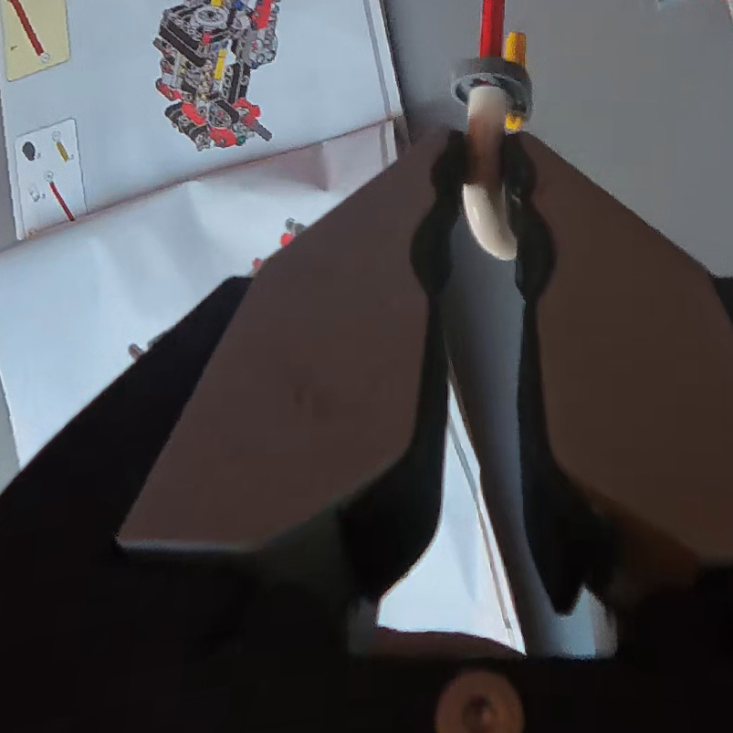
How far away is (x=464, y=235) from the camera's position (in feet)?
0.910

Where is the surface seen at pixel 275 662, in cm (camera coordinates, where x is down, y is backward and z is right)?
(2.0, -6.1, -0.6)

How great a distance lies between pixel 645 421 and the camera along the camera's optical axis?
0.075 meters

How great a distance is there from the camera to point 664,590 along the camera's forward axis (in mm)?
64

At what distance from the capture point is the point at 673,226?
0.802ft

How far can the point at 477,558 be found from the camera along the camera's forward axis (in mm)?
269

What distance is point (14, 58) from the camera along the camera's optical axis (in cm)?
35.4

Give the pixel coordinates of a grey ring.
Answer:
(491, 77)

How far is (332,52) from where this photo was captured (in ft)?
0.946

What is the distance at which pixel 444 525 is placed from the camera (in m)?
0.273
